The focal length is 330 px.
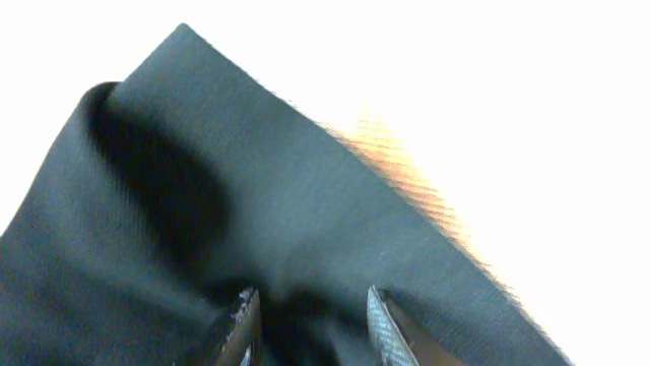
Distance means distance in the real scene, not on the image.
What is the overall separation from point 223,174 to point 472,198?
9.4 centimetres

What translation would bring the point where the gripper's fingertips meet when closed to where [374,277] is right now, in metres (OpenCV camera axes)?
(0.018, -0.003, 0.017)

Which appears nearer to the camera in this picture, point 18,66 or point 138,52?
point 138,52

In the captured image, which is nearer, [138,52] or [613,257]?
[613,257]

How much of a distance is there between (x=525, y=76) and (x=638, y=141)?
1.59 inches

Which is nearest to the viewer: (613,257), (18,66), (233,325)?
(233,325)

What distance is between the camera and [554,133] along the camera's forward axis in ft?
0.372

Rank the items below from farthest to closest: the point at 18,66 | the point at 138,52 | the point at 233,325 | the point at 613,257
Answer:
the point at 18,66
the point at 138,52
the point at 613,257
the point at 233,325

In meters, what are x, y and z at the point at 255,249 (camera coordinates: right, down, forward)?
(-0.025, 0.025, 0.123)

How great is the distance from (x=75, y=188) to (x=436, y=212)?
138mm

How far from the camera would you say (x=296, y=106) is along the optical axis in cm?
14.0

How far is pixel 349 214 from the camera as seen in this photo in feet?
0.380

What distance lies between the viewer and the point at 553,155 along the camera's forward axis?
0.113 m

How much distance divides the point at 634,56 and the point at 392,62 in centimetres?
7.8

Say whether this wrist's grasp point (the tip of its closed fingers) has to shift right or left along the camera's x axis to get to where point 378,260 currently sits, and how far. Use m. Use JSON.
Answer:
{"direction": "right", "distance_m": 0.019}

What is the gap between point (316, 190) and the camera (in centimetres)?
11.9

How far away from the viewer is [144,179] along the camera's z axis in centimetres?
12.7

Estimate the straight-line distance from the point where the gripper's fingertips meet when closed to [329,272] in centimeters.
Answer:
2.0

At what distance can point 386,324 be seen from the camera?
0.247 feet

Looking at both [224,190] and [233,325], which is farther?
[224,190]

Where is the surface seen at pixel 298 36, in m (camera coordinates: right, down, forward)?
(-0.010, -0.062, 0.139)

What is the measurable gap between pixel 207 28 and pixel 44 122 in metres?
0.111

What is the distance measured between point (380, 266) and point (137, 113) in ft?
0.360

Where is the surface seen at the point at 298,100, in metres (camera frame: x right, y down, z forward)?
(-0.010, -0.035, 0.140)

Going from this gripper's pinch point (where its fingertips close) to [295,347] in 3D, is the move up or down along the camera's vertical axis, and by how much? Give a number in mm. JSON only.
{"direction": "down", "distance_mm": 24}

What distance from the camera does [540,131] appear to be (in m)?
0.114

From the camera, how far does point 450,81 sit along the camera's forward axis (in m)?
0.123
